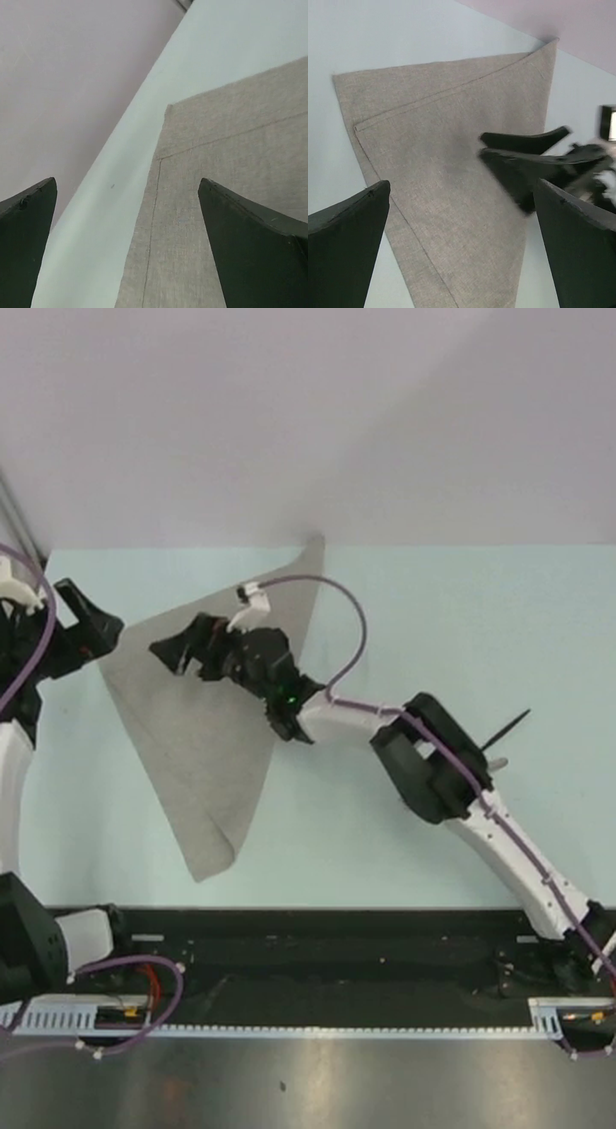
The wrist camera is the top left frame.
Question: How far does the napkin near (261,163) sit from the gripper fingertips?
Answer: 12.6 cm

